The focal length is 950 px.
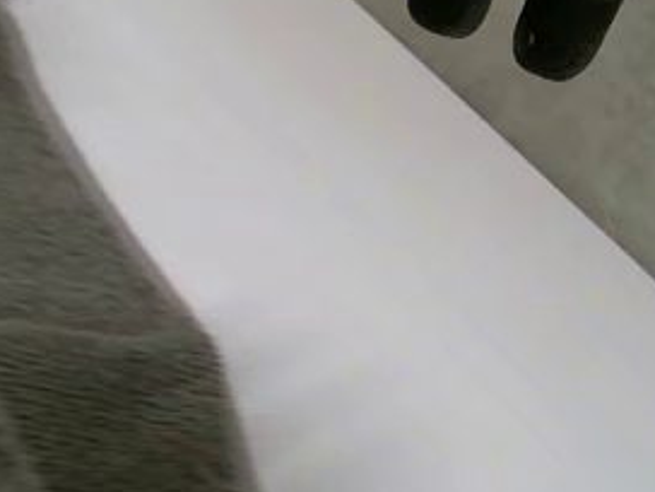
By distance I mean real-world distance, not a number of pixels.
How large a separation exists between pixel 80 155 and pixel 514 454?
0.714 feet

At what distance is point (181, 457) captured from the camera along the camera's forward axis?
11.75 inches

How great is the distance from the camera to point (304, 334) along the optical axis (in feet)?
1.267

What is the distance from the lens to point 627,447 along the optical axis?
18.16 inches

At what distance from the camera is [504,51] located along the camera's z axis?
66.0cm

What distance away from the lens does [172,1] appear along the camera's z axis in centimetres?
53.2

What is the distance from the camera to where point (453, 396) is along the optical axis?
16.25 inches

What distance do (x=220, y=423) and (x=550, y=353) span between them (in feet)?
0.717

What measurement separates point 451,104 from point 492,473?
1.056 ft

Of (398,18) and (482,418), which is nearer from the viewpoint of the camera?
(482,418)

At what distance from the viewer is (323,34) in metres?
0.625

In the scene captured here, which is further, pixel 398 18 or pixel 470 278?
pixel 398 18

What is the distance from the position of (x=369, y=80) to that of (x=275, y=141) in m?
0.147

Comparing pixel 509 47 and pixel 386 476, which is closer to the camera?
pixel 386 476

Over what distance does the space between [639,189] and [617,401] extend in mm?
183

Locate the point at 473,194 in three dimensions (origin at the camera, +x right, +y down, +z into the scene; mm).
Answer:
(82, -30, 571)

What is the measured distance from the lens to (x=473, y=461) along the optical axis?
38.9cm

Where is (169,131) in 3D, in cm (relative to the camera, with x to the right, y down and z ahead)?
(-7.3, -5.3, 43.6)

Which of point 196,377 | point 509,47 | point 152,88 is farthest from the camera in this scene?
point 509,47

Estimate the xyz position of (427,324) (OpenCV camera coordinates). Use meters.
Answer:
(0.044, 0.036, 0.442)

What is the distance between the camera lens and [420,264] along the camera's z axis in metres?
0.479

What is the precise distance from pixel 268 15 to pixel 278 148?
0.151 metres

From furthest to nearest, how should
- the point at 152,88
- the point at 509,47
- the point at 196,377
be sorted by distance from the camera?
the point at 509,47 > the point at 152,88 > the point at 196,377
